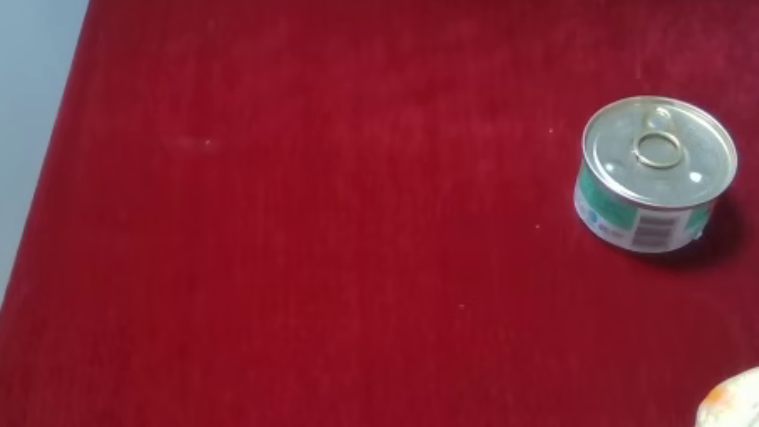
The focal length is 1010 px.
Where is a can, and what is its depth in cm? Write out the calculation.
Pixel: (655, 176)
Endpoints: (639, 253), (670, 99)
Apparent size = sqrt((670 - 639)^2 + (253 - 99)^2) = 157 px
True size: about 7.1 cm
Distance from the camera = focal length * true size / apparent size = 1010 * 7.1 / 157 = 45.7 cm
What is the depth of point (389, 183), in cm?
47.6
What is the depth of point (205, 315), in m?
0.432
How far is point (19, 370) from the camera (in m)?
0.416
